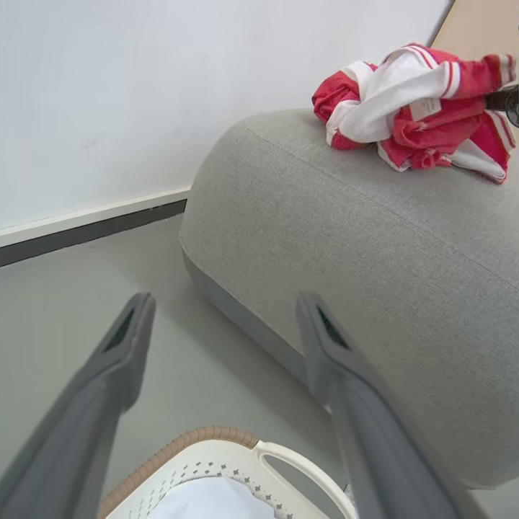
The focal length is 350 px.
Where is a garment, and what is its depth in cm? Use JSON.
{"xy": [406, 103], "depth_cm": 36.9}
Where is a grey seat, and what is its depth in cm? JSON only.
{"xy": [455, 264], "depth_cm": 35.1}
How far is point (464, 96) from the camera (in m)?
0.355
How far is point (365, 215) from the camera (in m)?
0.390
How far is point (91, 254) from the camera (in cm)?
66.5
